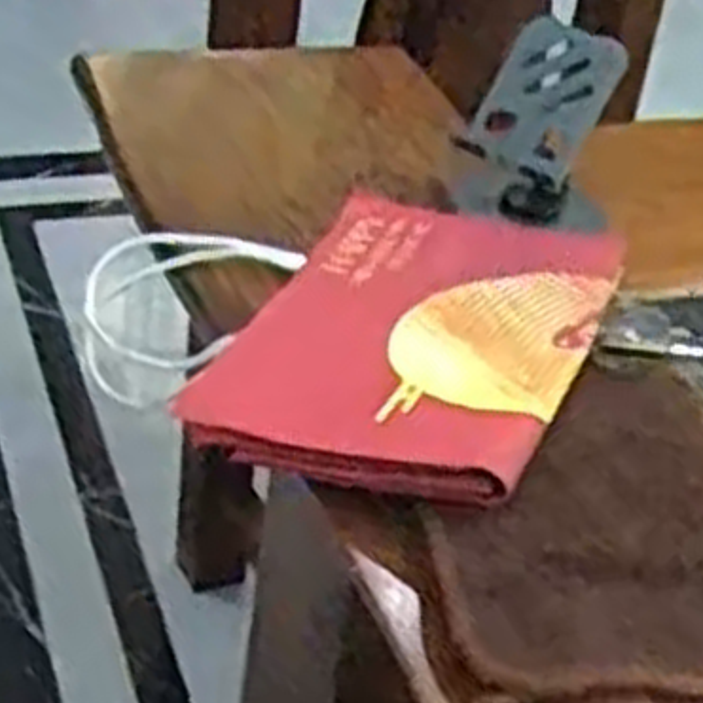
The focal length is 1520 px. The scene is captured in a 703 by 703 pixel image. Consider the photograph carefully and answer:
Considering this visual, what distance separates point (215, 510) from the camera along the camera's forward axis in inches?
60.24

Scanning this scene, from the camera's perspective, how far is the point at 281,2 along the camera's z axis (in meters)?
1.244

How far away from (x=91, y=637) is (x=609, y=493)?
3.238 ft

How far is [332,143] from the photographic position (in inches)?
33.53

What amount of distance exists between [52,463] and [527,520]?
5.135 feet

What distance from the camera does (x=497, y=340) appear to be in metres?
0.672

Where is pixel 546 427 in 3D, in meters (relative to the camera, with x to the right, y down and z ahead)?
(0.078, 0.030, 0.616)

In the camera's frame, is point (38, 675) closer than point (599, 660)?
No

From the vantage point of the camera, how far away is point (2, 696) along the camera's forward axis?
1.357m

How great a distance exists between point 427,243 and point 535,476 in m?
0.191

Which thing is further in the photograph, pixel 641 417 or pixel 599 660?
pixel 641 417

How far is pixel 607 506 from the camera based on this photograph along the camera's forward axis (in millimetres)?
583

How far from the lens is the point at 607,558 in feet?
1.859

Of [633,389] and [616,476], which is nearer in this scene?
[616,476]

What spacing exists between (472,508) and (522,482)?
0.022 m

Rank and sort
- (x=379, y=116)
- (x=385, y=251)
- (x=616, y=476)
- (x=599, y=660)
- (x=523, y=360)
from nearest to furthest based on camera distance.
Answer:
(x=599, y=660)
(x=616, y=476)
(x=523, y=360)
(x=385, y=251)
(x=379, y=116)

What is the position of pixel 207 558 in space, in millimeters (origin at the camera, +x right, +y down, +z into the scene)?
(-147, 211, 1542)

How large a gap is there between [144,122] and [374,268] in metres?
0.233

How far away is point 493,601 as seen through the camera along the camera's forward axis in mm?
551

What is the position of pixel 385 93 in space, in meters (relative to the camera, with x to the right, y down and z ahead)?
(0.019, -0.147, 0.872)

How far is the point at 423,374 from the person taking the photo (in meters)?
0.656

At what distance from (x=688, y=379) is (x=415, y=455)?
16.2cm

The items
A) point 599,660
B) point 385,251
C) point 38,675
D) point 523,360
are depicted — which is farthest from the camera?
point 38,675
